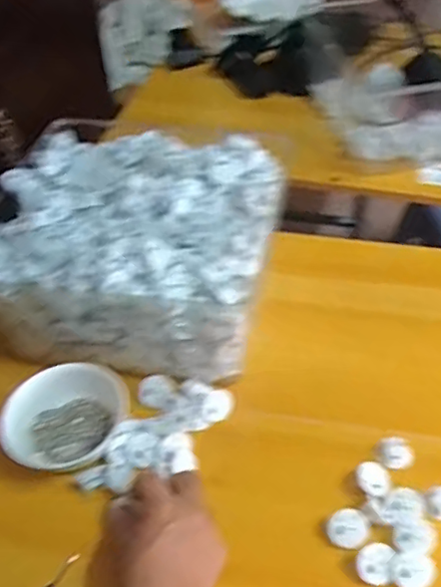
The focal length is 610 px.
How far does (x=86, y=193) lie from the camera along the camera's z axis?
68.6cm

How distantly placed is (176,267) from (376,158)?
46.1 centimetres

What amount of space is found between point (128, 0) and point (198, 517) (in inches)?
58.94

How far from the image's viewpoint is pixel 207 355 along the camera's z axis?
2.021ft

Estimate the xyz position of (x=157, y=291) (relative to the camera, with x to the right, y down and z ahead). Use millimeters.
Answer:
(-59, -1, 579)

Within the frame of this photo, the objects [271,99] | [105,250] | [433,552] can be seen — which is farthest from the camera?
[271,99]

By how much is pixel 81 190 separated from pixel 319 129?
507 millimetres

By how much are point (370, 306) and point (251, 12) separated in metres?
0.723

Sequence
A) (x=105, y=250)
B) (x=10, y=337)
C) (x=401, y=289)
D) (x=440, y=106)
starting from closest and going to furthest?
(x=105, y=250) < (x=10, y=337) < (x=401, y=289) < (x=440, y=106)

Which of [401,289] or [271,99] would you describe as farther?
[271,99]

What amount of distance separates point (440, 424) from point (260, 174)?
333 millimetres

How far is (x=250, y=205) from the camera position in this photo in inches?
25.67

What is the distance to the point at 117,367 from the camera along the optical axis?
0.656 m

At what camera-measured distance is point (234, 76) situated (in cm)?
107.3

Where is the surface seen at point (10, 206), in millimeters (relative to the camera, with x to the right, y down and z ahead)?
(-222, -91, 677)

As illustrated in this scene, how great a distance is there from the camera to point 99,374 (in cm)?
63.2

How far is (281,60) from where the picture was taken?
106.7cm

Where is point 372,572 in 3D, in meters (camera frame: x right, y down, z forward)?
(0.127, 0.234, 0.486)

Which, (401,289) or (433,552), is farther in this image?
(401,289)

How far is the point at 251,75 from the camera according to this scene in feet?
3.534

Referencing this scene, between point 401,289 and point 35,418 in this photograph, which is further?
point 401,289

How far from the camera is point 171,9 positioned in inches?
69.74

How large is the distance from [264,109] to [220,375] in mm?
568
